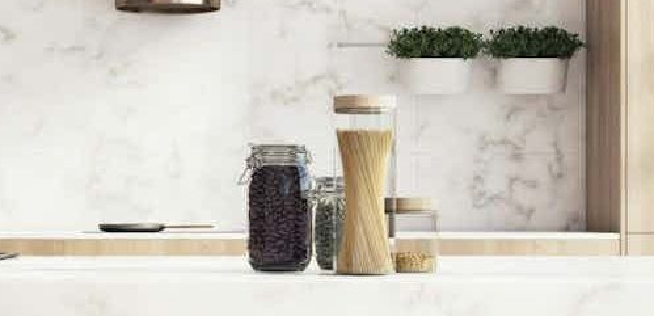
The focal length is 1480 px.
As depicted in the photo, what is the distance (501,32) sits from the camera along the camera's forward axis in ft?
15.2

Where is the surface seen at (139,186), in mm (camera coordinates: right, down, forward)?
(-597, 92, 4686)

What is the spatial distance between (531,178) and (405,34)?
25.2 inches

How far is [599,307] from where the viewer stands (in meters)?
2.41

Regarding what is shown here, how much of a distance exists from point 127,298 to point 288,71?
2385 millimetres

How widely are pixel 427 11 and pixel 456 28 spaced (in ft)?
0.58

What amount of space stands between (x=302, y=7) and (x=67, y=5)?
745mm

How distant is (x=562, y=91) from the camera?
4.63 meters

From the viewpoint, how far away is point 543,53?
14.9ft

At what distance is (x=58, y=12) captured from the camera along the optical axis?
4.64m

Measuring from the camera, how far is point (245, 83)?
4.69 meters

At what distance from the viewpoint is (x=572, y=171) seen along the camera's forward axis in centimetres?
475

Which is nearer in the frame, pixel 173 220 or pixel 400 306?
pixel 400 306

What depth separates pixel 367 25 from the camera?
15.4ft

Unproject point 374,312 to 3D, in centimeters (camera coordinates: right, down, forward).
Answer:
(8, 25, 238)

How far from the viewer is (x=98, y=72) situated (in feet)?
15.3

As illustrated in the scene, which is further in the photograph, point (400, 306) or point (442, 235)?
point (442, 235)

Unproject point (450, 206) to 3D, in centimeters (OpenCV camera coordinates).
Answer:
(39, 15, 473)

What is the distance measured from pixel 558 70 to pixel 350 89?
0.65 m

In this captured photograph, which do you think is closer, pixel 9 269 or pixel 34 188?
pixel 9 269

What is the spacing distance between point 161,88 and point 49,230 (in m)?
0.57
